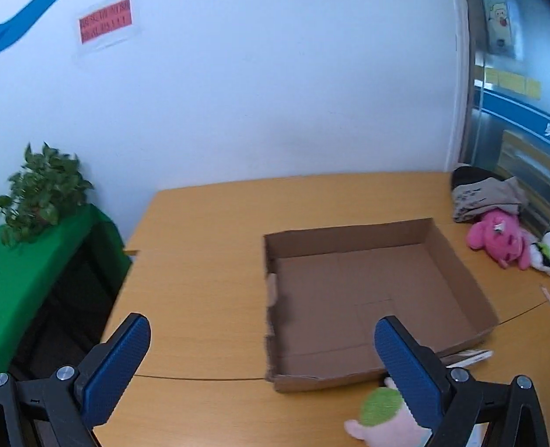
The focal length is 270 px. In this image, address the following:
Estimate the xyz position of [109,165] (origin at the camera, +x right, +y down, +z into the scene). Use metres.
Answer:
(-0.675, -0.245, 0.936)

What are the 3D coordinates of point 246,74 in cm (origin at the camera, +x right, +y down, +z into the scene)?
(-9.1, -50.7, 80.9)

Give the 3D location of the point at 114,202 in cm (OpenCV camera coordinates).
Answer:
(-70.4, -9.9, 103.2)

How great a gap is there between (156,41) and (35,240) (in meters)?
0.895

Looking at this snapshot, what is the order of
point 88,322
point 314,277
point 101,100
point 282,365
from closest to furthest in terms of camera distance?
point 282,365 < point 314,277 < point 101,100 < point 88,322

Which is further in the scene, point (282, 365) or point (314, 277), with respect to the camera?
point (314, 277)

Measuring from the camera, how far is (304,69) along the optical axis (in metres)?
0.812

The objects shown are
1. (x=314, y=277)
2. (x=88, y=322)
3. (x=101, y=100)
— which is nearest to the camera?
(x=314, y=277)

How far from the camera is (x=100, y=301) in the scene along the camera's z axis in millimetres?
1229

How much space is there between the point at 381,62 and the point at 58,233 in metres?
1.373

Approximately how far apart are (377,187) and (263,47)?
0.635 metres

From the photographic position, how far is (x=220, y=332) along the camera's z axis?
0.472m

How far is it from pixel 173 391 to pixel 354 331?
342mm

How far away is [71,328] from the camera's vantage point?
0.988m

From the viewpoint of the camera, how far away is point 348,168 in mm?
1037

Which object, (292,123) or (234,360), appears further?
(292,123)

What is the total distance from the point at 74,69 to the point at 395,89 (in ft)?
4.026

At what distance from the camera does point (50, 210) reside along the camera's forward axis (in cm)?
75.2

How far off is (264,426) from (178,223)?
0.631m

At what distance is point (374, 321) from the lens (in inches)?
18.53

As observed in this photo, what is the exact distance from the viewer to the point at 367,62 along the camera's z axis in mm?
799

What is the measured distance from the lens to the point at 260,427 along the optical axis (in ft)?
1.054
